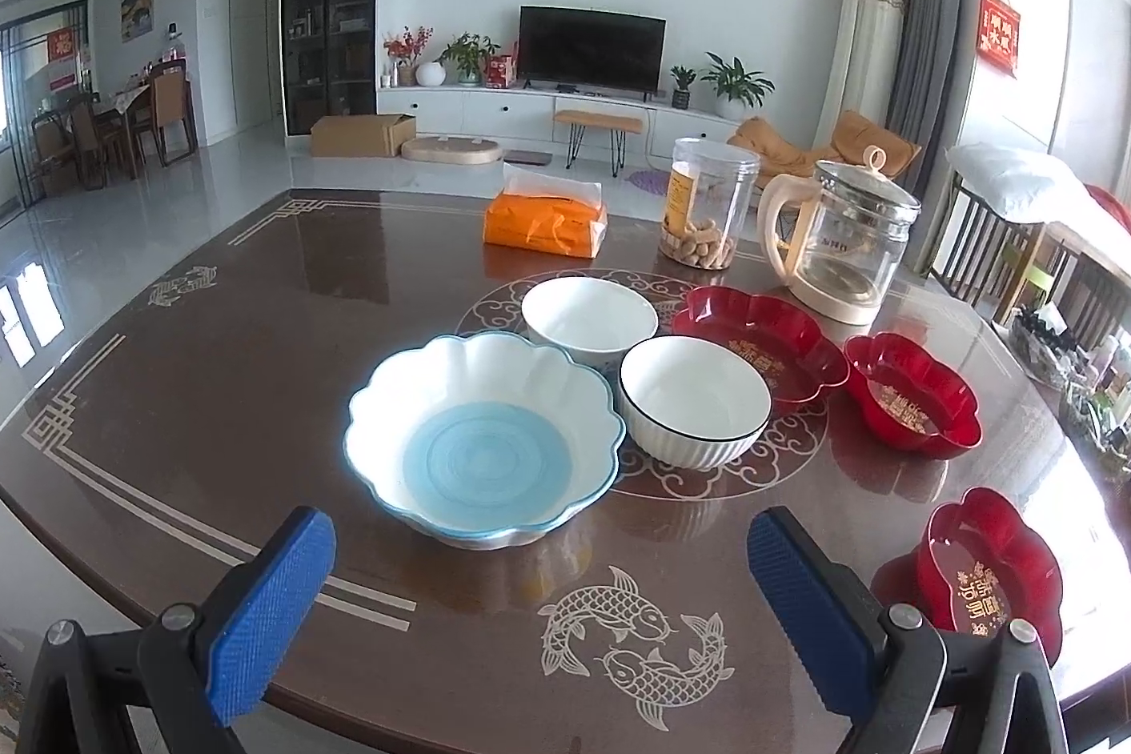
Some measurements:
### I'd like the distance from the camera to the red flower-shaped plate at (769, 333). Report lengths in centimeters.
48.7 centimeters, roughly.

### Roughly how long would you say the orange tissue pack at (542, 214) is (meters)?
I'd put the orange tissue pack at (542, 214) at 0.147 meters.

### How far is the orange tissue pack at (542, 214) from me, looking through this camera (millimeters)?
It's about 591 millimeters away.

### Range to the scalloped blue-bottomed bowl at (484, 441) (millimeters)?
That's 348 millimeters.

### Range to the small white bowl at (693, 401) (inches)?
It's roughly 14.4 inches from the lens.

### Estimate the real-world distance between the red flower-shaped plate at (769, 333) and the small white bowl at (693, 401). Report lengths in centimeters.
About 18.9 centimeters.

